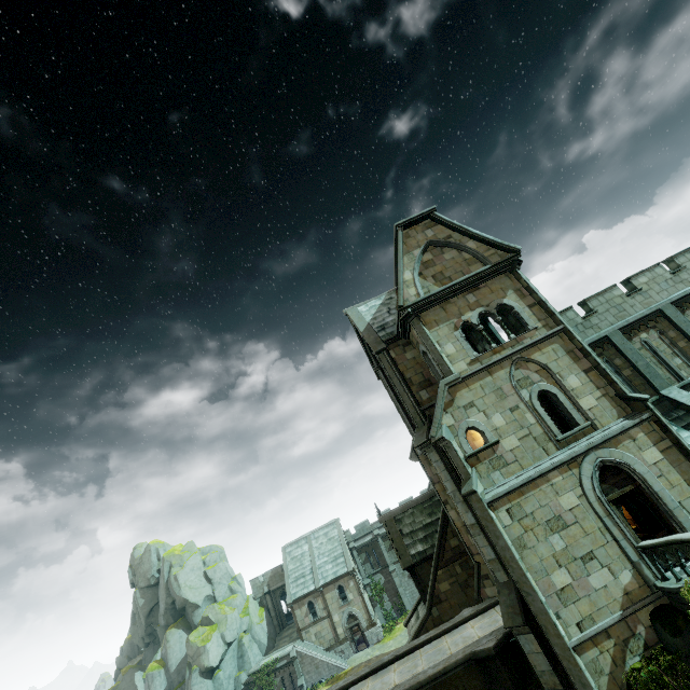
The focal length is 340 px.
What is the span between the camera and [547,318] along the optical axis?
15805mm

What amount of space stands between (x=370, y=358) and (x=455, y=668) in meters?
14.8

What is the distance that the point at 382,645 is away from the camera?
37.6 meters

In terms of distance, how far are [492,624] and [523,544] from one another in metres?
5.44

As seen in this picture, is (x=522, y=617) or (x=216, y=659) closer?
(x=522, y=617)

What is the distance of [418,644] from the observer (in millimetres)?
15914

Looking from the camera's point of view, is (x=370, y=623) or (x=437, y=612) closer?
(x=437, y=612)

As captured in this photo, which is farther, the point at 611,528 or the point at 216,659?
the point at 216,659

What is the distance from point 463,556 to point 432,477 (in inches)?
241

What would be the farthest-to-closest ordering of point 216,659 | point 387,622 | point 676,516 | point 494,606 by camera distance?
point 387,622 → point 216,659 → point 494,606 → point 676,516

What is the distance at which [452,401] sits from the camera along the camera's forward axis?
1478 centimetres

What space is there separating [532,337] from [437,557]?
14443 millimetres

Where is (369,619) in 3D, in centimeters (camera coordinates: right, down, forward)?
(280, 3171, 3988)

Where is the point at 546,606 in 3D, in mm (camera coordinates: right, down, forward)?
(6538, 8502, 11219)

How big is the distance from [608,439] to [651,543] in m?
3.59

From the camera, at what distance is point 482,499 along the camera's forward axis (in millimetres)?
12711

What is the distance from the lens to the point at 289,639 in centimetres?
4122

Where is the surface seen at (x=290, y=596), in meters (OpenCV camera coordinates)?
(-6.57, 30.40, 41.66)

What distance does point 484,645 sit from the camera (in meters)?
12.9

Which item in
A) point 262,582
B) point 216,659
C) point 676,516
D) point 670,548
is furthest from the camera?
point 262,582

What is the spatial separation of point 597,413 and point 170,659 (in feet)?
172

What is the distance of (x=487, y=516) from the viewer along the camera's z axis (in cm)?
1256

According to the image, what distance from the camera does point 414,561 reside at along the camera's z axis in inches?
845
